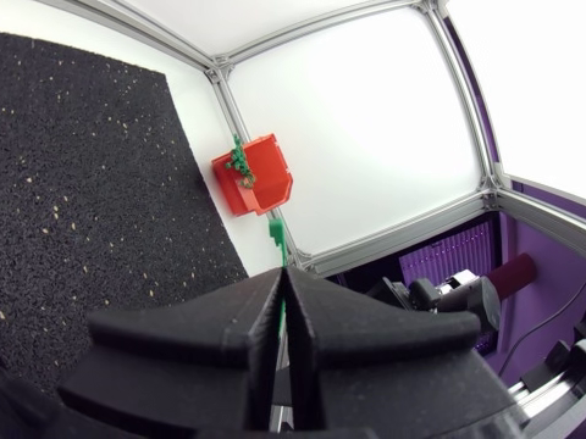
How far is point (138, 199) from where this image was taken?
0.938ft

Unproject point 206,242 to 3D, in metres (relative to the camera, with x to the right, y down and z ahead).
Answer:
(-0.134, 0.036, 0.417)

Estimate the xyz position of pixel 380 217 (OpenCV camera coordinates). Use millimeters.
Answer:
(287, -3, 881)

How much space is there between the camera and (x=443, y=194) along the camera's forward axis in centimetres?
84.1

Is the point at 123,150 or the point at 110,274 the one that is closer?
the point at 110,274

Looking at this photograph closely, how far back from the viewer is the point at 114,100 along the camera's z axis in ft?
0.90

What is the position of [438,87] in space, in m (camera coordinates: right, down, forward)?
(0.479, -0.417, 0.733)

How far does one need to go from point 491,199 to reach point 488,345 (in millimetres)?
3704

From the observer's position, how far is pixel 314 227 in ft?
2.97

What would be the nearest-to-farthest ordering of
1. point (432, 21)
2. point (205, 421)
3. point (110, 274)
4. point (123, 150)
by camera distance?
1. point (205, 421)
2. point (110, 274)
3. point (123, 150)
4. point (432, 21)

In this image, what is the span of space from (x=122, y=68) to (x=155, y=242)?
10.08 inches

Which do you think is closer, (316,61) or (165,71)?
(165,71)

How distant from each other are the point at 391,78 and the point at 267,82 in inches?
15.21

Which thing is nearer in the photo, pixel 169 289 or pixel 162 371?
pixel 162 371

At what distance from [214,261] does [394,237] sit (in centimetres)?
63.8

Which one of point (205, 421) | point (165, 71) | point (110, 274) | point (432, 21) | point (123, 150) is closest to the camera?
point (205, 421)

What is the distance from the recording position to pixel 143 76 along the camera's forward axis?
0.35 m

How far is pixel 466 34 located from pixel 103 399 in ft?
3.15

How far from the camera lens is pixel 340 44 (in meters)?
0.72

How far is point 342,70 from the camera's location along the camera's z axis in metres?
0.74

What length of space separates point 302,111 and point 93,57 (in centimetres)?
63.9

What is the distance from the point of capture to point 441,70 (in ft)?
2.34

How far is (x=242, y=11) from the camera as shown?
51.7cm
